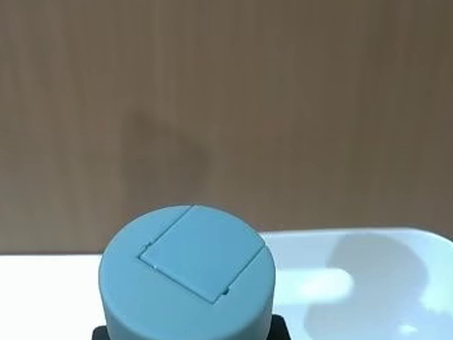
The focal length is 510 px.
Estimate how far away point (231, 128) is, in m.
0.421
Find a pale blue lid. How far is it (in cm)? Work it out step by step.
Pixel: (187, 272)
Edge pixels: (101, 296), (272, 296)
Apparent size = 272 − 101 = 171 px
Physical size ≈ 4.3 cm
Distance from the camera = focal length × physical size / apparent size = 510 × 4.3 / 171 = 12.8 cm
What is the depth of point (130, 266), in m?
0.134
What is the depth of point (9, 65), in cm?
39.7
